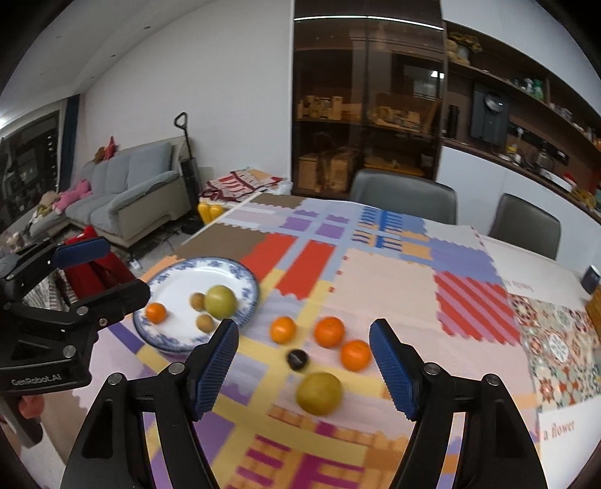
The spot at pixel column 337, row 187 appears at a camera distance of 1403 mm.
Of the spot at pixel column 467, row 245 and the spot at pixel column 402, row 149, the more remote from the camera is the spot at pixel column 402, row 149.
Of the spot at pixel column 349, row 275 and the spot at pixel column 246, row 300, the lower depth value goes to the spot at pixel column 246, row 300.
The estimated distance from the spot at pixel column 467, row 245 to the spot at pixel column 402, row 149 is 929 mm.
As the crow flies, the spot at pixel column 349, row 275 to the spot at pixel column 337, row 187 is 1111 mm.
